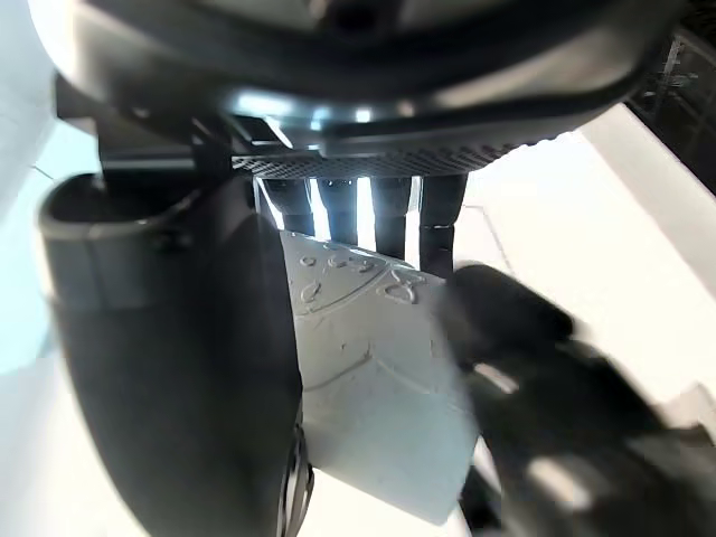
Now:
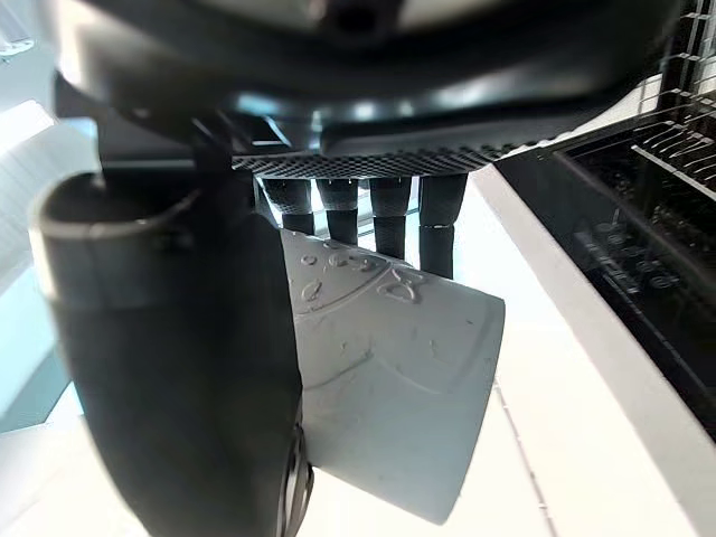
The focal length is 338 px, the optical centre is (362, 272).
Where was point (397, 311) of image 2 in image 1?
moved
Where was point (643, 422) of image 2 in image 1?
[657, 191]
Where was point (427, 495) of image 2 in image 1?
moved
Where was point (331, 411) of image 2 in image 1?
moved
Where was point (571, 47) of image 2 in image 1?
on the gripper
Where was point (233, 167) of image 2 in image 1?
on the gripper
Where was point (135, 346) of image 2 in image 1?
on the gripper
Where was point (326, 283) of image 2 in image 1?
moved
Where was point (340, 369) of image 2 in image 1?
moved
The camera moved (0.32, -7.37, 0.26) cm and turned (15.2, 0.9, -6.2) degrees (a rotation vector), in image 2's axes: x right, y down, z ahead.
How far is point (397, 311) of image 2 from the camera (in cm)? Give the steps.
Same point in image 1: it moved, so can't triangulate
Depth by eye ~ 9.4 cm
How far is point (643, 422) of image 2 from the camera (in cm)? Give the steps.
Same point in image 1: (657, 191)
Lens distortion: small
Corrected for the turn = (657, 191) rotated by (-15.2, -0.9, 6.2) degrees = (645, 313)
Shift in y = 313 - 422 = -109 px
Pixels from centre = 313 - 272 = 41 px
Depth = (focal length * move down - pixels from centre * move ahead) / shift = (338 * (-7.37) - 41 * 0.26) / (-109) = (-2491.06 - 10.66) / (-109) = -2501.72 / (-109) = 23.0 cm
